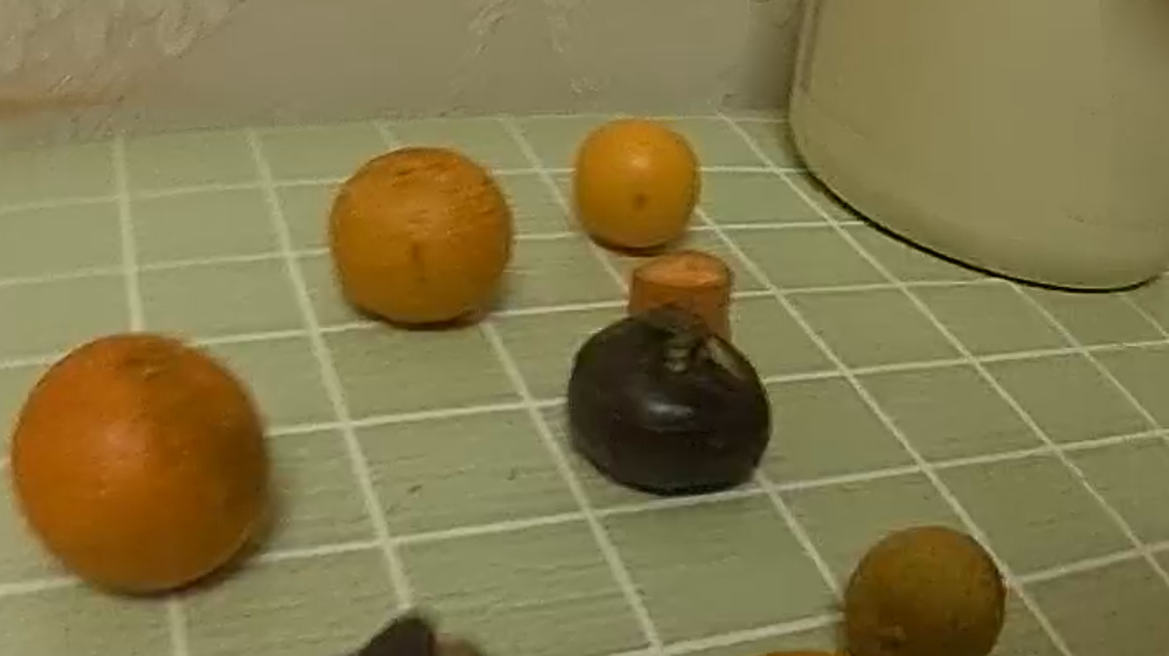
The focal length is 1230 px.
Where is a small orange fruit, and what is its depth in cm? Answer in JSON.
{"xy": [134, 449], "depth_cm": 17.8}
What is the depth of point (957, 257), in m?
0.303
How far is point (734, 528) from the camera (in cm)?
21.6
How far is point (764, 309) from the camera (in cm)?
27.9
